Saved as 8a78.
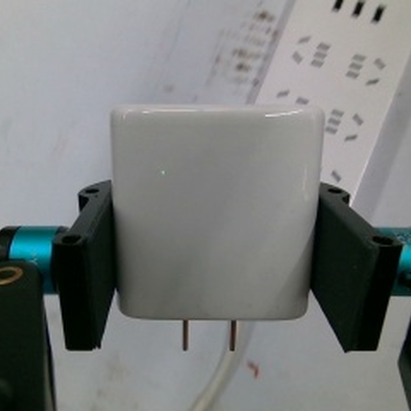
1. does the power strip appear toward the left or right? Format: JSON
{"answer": "right"}
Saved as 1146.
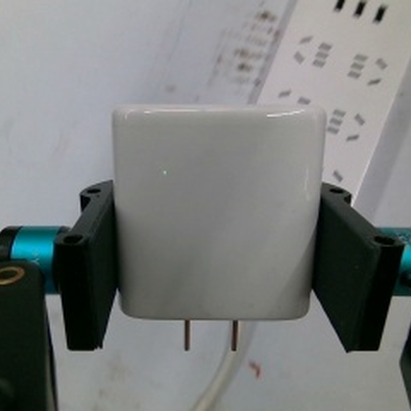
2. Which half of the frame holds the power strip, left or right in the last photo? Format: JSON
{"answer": "right"}
